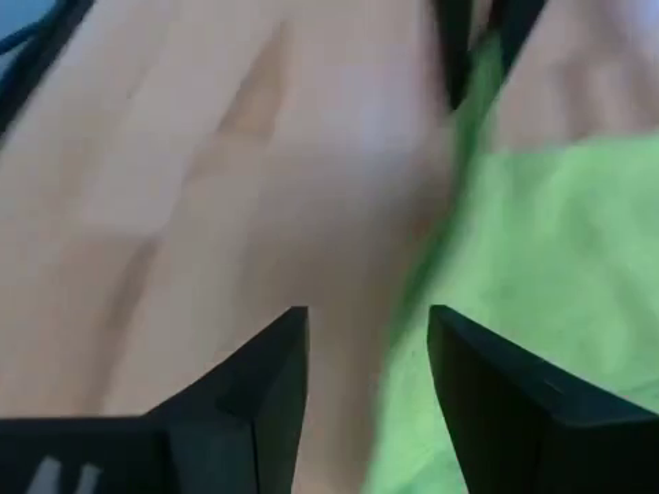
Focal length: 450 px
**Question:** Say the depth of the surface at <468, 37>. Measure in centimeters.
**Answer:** 31.3 centimeters

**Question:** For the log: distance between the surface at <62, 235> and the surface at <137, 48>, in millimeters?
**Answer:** 136 millimeters

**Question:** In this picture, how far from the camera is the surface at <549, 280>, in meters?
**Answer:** 0.228 meters

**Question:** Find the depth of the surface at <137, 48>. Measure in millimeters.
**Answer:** 273 millimeters

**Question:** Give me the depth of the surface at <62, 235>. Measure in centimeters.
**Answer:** 20.6 centimeters

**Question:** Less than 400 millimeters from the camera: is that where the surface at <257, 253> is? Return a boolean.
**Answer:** true

